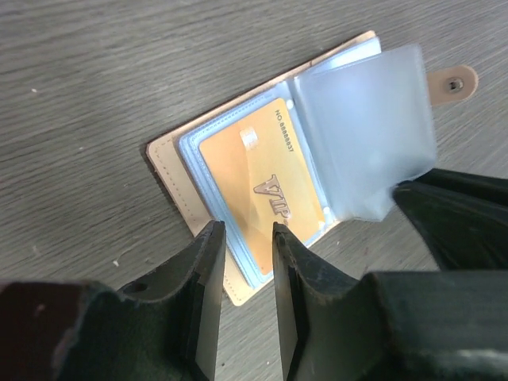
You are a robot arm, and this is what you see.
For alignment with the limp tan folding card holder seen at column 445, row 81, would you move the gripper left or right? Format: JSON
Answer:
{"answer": "right"}
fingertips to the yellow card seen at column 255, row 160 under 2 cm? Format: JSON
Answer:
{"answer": false}
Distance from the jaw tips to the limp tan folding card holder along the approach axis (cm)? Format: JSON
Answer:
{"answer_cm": 9.7}
